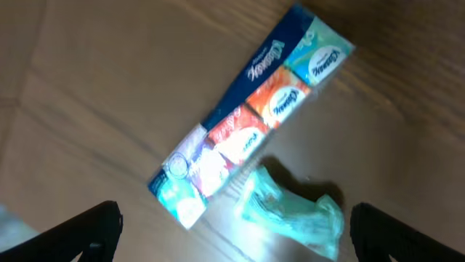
Where is the small teal packet at [322, 50] left-right relative to the gripper fingers, and how far?
a: left: 8.3 cm
b: right: 8.3 cm
b
How far is the green packet at [307, 221] displaced sideways from the gripper fingers?
a: right: 7.8 cm
b: left: 7.8 cm
a
What advance is still needed to bring the fingertips level with the small teal packet at [322, 50]?
a: 7.9 cm
b: 16.1 cm
c: 32.9 cm
d: 3.8 cm
b
Tell me whether the jaws would still fall short of the green packet at [307, 221] once pushed 20 cm along their axis.
a: Yes
b: No
b
